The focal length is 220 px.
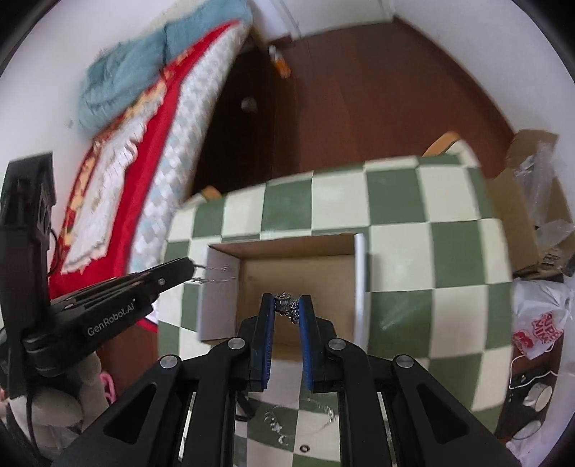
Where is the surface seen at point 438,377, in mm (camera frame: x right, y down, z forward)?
(172, 151, 172)

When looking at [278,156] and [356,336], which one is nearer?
[356,336]

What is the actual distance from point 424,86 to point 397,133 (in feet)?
1.357

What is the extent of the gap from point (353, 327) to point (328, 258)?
0.289 ft

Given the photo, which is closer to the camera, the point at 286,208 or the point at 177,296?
the point at 286,208

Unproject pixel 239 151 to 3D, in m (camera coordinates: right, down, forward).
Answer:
(-0.235, -0.470, 1.044)

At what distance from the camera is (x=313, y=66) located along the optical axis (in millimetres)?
1061

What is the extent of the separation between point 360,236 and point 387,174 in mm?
134

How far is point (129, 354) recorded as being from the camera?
3.398 ft

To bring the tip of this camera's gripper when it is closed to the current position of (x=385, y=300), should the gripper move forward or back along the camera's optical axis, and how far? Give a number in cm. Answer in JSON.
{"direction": "forward", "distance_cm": 9.7}

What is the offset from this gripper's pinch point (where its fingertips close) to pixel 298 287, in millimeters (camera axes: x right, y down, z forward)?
(14, 17, 143)

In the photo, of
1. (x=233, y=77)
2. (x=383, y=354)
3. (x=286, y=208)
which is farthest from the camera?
(x=233, y=77)

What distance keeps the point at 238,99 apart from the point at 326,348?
1.569 metres

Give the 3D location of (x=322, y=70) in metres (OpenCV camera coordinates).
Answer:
(0.219, -1.042, 1.018)

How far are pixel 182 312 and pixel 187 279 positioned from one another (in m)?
0.219

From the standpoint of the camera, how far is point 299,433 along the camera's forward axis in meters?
0.213

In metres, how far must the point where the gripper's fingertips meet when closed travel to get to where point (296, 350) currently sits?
0.132

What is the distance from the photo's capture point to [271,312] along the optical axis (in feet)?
0.344

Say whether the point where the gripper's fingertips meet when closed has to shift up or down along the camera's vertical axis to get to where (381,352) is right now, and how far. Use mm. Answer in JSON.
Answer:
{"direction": "down", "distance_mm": 86}

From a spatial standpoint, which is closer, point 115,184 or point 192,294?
point 192,294

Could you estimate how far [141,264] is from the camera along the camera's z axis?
411mm

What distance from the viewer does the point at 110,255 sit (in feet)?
1.355

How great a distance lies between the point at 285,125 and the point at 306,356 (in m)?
1.097

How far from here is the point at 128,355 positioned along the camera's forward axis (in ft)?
3.417

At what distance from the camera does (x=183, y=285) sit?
357 millimetres

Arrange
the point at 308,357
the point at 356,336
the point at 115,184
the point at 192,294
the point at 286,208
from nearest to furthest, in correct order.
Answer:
the point at 308,357, the point at 356,336, the point at 286,208, the point at 192,294, the point at 115,184

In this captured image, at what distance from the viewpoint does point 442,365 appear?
175mm
